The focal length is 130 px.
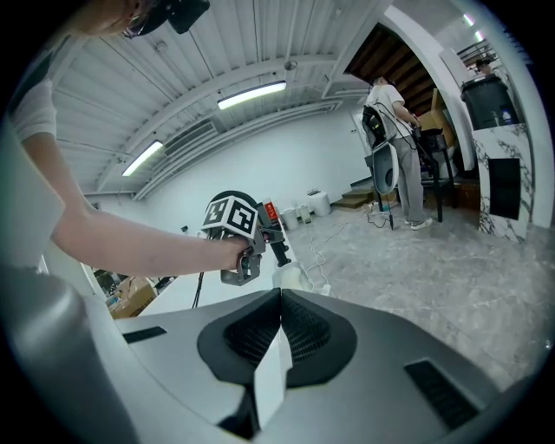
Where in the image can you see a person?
(409, 172)

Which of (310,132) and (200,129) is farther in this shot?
(310,132)

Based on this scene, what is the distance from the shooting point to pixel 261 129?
385.0 centimetres

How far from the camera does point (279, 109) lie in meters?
3.48

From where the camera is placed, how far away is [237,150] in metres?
4.01

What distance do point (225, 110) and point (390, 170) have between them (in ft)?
13.40

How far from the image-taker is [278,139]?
4.08 m

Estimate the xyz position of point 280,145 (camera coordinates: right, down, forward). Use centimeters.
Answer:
(1.1, -243.1, 410.7)

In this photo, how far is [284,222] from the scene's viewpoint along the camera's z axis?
3.93 m

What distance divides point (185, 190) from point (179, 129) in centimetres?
208.8

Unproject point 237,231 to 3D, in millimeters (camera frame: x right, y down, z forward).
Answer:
(-93, 30, 274)

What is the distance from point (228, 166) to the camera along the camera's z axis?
4.06 metres

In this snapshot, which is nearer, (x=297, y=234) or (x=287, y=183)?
(x=297, y=234)

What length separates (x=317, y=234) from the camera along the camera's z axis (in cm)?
270.2

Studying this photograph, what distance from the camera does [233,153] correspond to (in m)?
4.01

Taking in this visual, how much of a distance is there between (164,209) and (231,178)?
2.96 meters

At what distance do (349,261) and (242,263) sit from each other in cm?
158.1
